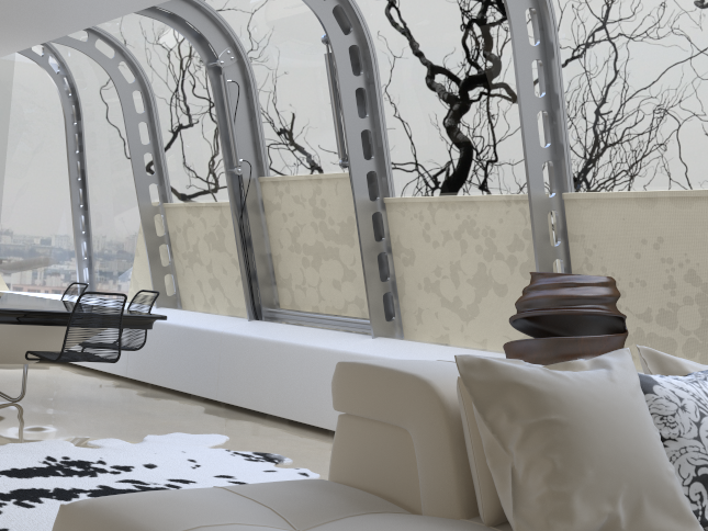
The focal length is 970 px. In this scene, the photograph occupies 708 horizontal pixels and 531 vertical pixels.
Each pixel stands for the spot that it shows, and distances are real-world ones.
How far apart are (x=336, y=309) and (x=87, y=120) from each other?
4.17 metres

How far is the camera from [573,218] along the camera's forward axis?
5.81 meters

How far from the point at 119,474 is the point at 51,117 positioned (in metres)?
6.21

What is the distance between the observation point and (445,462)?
8.95 feet

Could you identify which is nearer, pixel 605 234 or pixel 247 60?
pixel 605 234

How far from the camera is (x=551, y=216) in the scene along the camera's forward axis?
601cm

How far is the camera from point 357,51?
6904mm

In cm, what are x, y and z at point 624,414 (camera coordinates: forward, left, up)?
(258, -70, -39)

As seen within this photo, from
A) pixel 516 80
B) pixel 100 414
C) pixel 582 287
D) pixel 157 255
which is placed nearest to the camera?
pixel 582 287

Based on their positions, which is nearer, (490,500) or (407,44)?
(490,500)

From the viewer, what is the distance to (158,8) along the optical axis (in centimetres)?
741

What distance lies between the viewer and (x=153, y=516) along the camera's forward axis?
92.6 inches

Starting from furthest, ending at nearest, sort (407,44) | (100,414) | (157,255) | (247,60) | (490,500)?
(157,255) → (247,60) → (100,414) → (407,44) → (490,500)

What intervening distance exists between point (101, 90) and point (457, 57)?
4.77 metres

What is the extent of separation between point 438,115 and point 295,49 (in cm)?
149

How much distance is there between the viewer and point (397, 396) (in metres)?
2.88

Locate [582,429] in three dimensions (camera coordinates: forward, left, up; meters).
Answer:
(2.50, -0.58, -0.42)

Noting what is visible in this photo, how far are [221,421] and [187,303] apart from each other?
2382mm

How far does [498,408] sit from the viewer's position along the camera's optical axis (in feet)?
8.43

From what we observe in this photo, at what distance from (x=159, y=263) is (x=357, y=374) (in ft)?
21.6

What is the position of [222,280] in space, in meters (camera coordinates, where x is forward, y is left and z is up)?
(8.81, 1.20, -0.13)

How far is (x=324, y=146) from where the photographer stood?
7453 millimetres

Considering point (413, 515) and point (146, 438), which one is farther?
point (146, 438)
